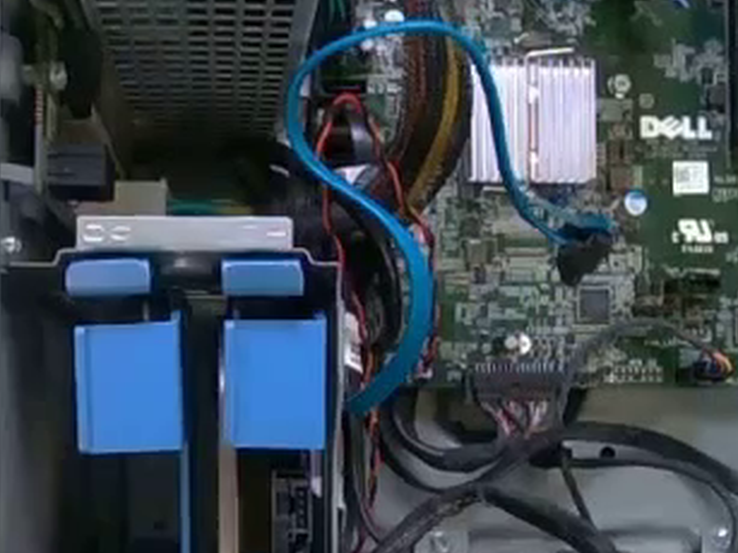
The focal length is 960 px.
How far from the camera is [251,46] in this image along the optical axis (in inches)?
9.48

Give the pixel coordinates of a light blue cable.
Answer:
(417, 294)

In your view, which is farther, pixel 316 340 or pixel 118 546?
pixel 118 546

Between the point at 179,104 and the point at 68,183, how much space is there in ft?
0.269

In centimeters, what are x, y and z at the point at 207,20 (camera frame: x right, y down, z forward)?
(-3.7, -5.8, 22.4)

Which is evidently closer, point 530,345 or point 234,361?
point 234,361

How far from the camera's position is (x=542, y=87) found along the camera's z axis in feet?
1.151

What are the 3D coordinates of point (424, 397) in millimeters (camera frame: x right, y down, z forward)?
(19, 44, 344)

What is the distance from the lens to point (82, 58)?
0.729 feet

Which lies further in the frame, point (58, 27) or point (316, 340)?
point (58, 27)

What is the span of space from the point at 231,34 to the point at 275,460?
0.104 metres

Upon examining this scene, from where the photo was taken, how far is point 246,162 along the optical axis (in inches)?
13.03

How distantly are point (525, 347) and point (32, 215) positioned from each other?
196 millimetres

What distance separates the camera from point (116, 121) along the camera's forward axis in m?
0.258

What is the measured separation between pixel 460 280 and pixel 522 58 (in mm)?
80

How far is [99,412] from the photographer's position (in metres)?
0.184

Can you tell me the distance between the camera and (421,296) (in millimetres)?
230

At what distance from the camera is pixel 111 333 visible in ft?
0.612
